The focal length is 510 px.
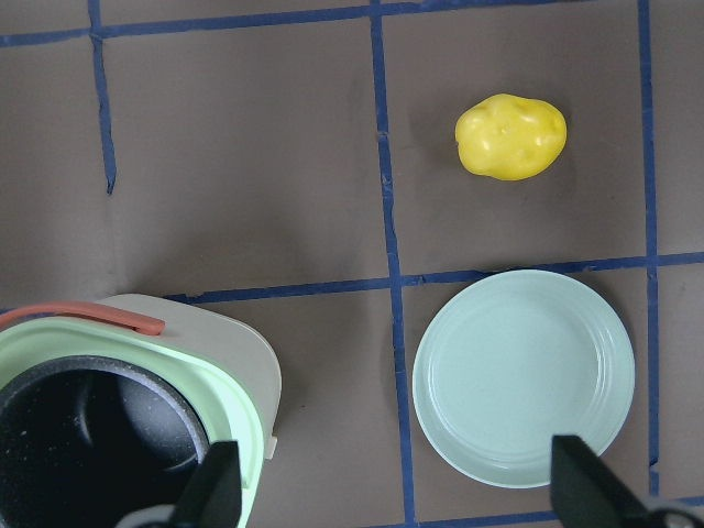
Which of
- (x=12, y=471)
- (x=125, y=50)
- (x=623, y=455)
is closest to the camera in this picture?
(x=12, y=471)

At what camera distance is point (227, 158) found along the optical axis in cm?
46.0

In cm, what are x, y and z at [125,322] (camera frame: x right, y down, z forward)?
(-14.9, 4.0, 32.6)

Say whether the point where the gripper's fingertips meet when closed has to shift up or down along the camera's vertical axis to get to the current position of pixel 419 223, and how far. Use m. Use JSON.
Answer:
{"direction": "up", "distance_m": 0.094}

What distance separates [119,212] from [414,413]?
331 millimetres

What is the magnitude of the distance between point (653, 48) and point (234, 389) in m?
0.463

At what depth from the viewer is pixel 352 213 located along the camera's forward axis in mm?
467

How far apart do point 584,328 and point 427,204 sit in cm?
18.6

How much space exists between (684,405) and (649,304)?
10.7cm

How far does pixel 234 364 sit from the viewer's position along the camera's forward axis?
343 mm

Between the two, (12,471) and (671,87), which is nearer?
(12,471)

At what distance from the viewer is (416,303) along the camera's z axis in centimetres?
47.5

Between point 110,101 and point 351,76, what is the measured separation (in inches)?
8.54

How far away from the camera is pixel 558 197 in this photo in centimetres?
46.9

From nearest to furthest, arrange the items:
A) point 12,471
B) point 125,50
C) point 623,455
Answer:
point 12,471
point 125,50
point 623,455

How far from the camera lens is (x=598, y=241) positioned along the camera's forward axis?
47.4 centimetres

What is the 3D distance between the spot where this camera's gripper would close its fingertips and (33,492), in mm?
302

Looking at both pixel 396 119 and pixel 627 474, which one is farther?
pixel 627 474

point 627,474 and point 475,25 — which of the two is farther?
point 627,474

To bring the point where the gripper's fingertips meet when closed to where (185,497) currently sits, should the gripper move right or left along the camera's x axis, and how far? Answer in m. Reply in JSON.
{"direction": "left", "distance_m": 0.050}

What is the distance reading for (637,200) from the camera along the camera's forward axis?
471 millimetres

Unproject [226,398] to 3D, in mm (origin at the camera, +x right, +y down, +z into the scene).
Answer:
(-79, 83, 304)

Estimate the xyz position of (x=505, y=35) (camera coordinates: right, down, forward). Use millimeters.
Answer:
(132, -202, 455)

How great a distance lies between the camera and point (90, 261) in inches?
18.33

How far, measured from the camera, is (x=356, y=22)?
17.80 inches

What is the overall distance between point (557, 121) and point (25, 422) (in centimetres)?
45.3

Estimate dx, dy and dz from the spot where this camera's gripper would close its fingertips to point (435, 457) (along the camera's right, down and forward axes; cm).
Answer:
(6.3, 12.9, 32.9)
